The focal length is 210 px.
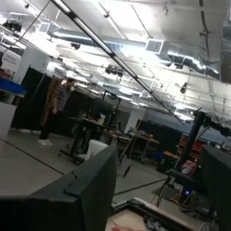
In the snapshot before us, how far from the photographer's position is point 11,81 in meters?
4.596

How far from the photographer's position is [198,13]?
2.843 metres

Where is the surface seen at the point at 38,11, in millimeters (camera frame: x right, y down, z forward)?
(-1534, -2095, 4384)

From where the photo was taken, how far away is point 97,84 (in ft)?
18.714

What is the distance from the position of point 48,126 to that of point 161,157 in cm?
300.4

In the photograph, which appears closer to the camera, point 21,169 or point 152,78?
point 21,169

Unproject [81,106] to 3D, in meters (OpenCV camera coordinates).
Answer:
(-0.823, -0.213, 5.261)

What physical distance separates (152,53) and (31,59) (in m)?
3.007

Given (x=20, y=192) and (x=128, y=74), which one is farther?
(x=128, y=74)

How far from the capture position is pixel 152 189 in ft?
14.283

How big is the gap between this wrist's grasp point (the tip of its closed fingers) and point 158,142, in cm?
570.9

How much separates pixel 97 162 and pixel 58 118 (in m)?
5.073

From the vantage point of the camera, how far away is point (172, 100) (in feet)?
17.886

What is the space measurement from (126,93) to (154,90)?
0.781m

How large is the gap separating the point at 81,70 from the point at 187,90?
2.857 m

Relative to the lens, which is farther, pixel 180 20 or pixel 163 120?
pixel 163 120

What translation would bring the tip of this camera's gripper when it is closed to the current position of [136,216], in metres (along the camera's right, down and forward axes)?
(0.053, 0.343, 0.634)

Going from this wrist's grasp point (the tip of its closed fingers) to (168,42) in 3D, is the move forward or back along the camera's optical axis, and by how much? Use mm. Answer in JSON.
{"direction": "forward", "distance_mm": 3596}

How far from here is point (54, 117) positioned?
489.5 centimetres

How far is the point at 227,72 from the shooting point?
10.539 feet

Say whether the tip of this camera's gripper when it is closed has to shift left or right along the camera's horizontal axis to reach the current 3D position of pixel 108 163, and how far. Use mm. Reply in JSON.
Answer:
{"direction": "left", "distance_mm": 26}

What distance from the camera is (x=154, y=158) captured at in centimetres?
565.3

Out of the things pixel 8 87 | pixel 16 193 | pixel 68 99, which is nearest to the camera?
pixel 16 193

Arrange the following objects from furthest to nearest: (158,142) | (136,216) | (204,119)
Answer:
(158,142) → (204,119) → (136,216)

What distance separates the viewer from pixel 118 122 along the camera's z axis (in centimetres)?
572.8

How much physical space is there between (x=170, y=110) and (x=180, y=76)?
3.163ft

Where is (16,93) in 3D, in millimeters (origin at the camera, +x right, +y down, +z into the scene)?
(-2063, -466, 4647)
